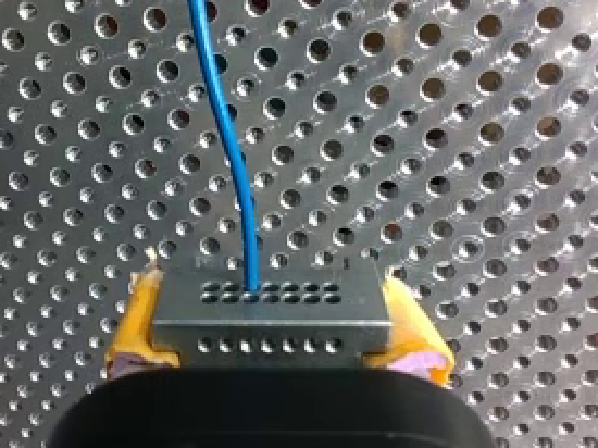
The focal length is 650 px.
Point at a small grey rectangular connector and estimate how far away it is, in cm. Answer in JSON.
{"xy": [312, 322], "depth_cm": 11.9}
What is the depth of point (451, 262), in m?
0.276
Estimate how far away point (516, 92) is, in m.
0.240
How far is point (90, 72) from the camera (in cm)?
26.3
